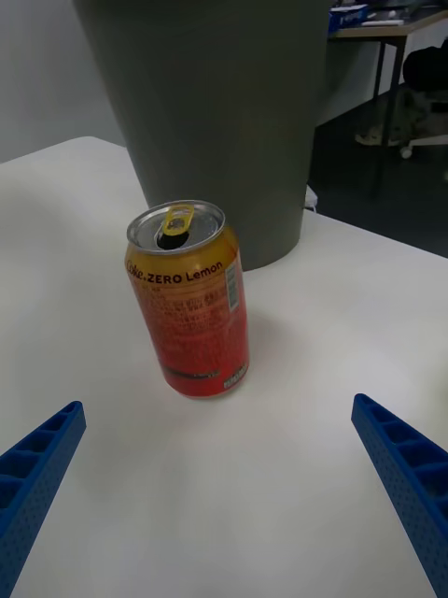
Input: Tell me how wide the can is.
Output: Approximately 6.2 cm.
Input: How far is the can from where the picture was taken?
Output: I'd say 19.5 cm.
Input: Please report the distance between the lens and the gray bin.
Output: About 26.5 cm from the camera.
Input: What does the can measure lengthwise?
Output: Maybe 12.9 cm.
